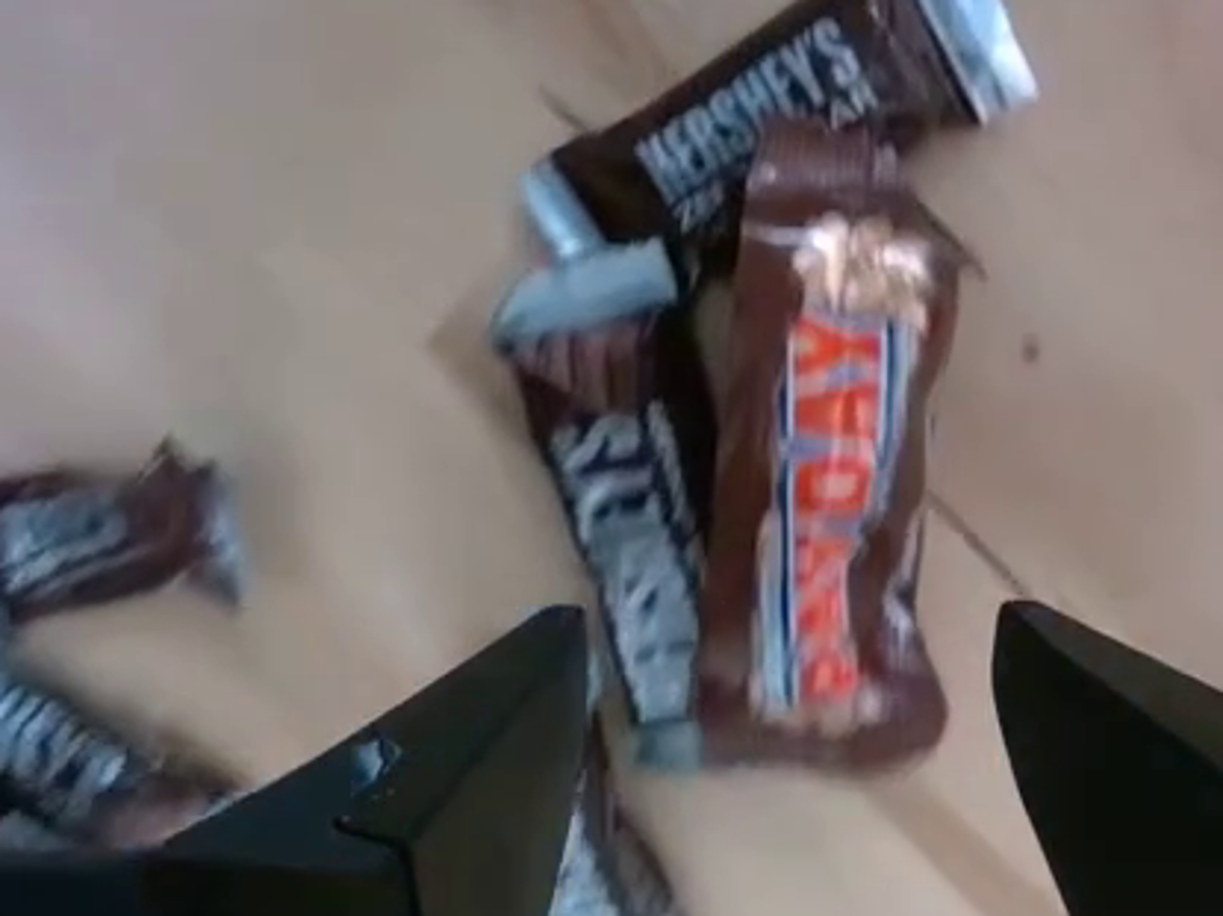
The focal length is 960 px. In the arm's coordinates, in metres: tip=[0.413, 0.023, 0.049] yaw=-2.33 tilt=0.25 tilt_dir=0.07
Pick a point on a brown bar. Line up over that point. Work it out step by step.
Brown bar: pixel (817, 502)
Going straight down, the gripper lands at: (833, 592)
Offset right in the picture ≈ -0.002 m
Offset up in the picture ≈ 0.013 m
Picture right, in the arm's axes = (cos(yaw), sin(yaw)) = (cos(-2.33), sin(-2.33)) = (-0.688, -0.725)
Picture up, in the arm's axes = (-sin(yaw), cos(yaw)) = (0.725, -0.688)
Move = offset right × picture right + offset up × picture up = -0.002 × (-0.688, -0.725) + 0.013 × (0.725, -0.688) = (0.011, -0.007) m
Target = tip + move = (0.413, 0.023) + (0.011, -0.007) = (0.424, 0.016) m
Distance to move = √(0.011² + (-0.007)²) = 0.013 m
Lined up before the move (within 0.02 m)? 0.013 < 0.02, so yes
